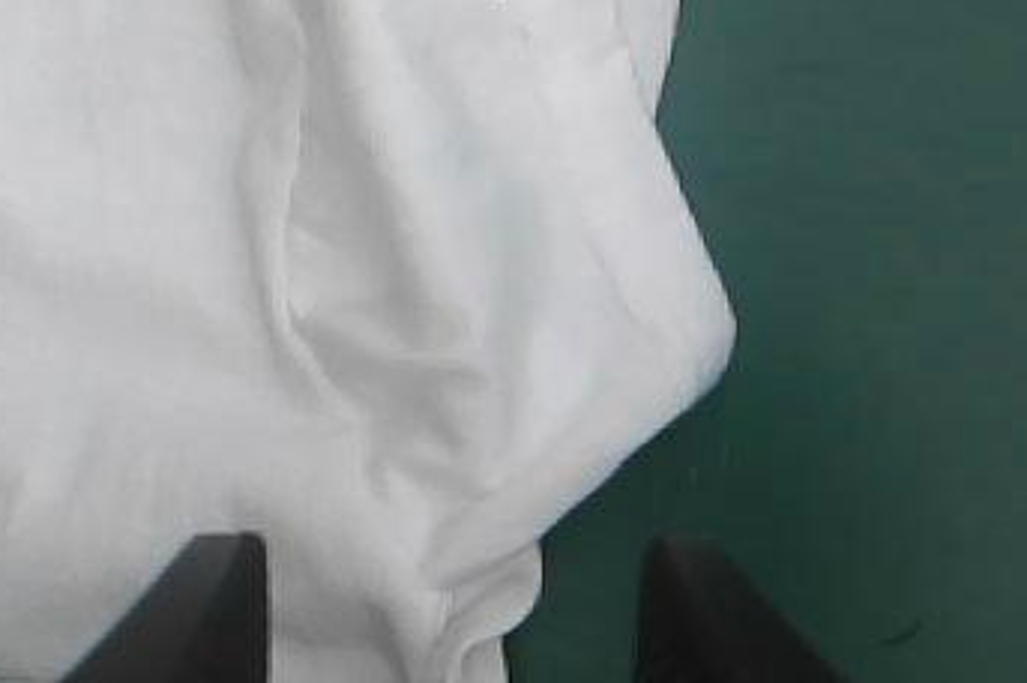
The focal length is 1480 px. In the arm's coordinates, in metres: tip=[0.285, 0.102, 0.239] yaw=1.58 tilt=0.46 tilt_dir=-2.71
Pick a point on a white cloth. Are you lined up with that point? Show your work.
White cloth: pixel (73, 52)
Spot straight below the gripper: (593, 491)
Error right in the image: about -0.106 m
Error up in the image: about 0.081 m
Image right, in the arm's axes = (cos(yaw), sin(yaw)) = (cos(1.58), sin(1.58)) = (-0.009, 1.000)
Image up, in the arm's axes = (-sin(yaw), cos(yaw)) = (-1.000, -0.009)
Move = error right * image right + error up * image up = -0.106 * (-0.009, 1.000) + 0.081 * (-1.000, -0.009) = (-0.080, -0.107) m
Target = tip + move = (0.285, 0.102) + (-0.080, -0.107) = (0.205, -0.005) m
Length of the move = sqrt((-0.080)^2 + (-0.107)^2) = 0.134 m
Lined up (within 0.02 m)? 0.134 >= 0.02, so no
